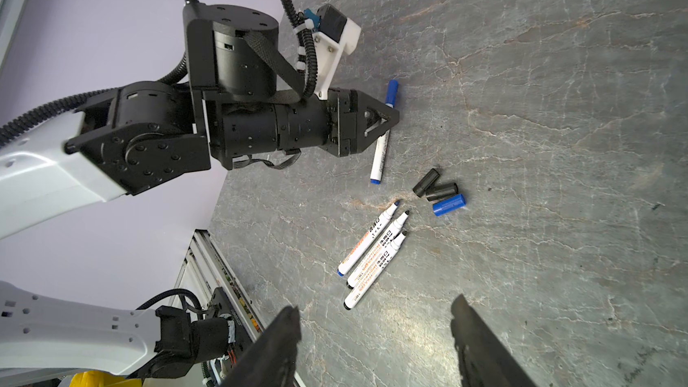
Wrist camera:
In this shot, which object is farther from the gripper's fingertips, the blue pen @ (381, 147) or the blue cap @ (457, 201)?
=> blue pen
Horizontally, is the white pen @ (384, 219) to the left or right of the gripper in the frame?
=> right
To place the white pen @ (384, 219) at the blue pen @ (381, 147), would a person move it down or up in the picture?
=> up
